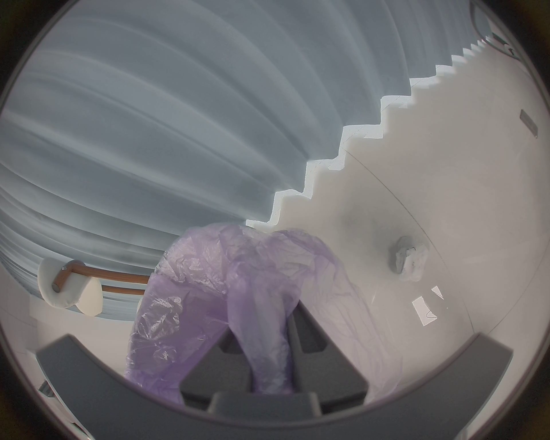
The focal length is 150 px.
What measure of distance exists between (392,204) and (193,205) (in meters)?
0.678

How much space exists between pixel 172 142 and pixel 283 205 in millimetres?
475

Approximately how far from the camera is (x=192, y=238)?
0.545 ft

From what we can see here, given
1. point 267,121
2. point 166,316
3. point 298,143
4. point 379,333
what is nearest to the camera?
point 166,316

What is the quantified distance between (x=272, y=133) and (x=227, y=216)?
1.352 feet

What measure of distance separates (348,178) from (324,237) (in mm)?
224

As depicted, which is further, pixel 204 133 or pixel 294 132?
pixel 294 132

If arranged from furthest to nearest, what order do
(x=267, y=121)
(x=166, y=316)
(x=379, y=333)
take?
(x=267, y=121) → (x=379, y=333) → (x=166, y=316)

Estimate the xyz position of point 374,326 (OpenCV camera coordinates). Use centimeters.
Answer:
(25.8, 27.1, 28.5)

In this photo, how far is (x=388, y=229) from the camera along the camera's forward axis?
359mm

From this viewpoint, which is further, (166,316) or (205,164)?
(205,164)

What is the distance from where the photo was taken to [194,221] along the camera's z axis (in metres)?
0.540

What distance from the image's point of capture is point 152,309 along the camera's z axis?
0.133 meters

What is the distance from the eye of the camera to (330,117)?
41.6 cm

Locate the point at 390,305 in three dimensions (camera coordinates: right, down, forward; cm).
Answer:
(30.8, 22.5, 29.7)

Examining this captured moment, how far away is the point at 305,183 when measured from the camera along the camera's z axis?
60.3 cm

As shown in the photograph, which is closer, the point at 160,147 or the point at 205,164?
the point at 160,147

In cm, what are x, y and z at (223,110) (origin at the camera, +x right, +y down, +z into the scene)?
(-12.3, -26.8, 29.9)

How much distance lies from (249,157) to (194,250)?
13.50 inches

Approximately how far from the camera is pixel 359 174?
1.501 ft

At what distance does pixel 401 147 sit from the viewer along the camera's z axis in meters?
0.368

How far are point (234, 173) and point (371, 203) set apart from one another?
1.541 feet

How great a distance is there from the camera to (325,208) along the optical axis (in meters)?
0.512
